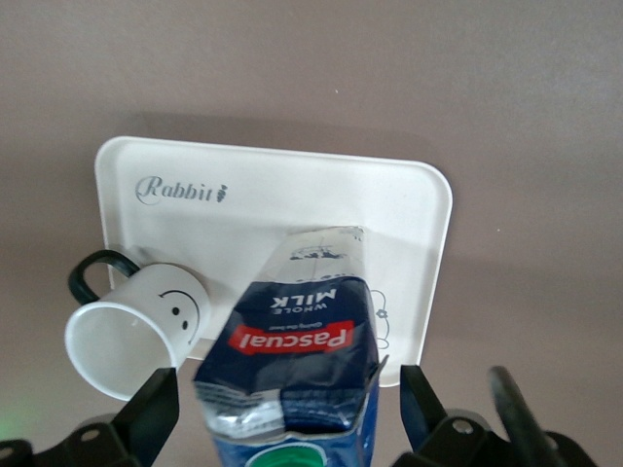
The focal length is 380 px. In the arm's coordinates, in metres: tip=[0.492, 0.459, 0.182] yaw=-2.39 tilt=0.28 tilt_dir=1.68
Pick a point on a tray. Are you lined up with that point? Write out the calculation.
Tray: at (204, 208)
Going straight down, the gripper lands at: (289, 372)
Offset right in the picture ≈ -0.114 m
Offset up in the picture ≈ 0.023 m
Picture right, in the arm's axes = (cos(yaw), sin(yaw)) = (cos(-2.39), sin(-2.39)) = (-0.731, -0.683)
Picture up, in the arm's axes = (-sin(yaw), cos(yaw)) = (0.683, -0.731)
Move = offset right × picture right + offset up × picture up = -0.114 × (-0.731, -0.683) + 0.023 × (0.683, -0.731) = (0.099, 0.061) m
Goal = tip + move = (0.492, 0.459) + (0.099, 0.061) = (0.591, 0.520) m
Length of the move = √(0.099² + 0.061²) = 0.116 m
Lined up (within 0.02 m)? 0.116 ≥ 0.02, so no
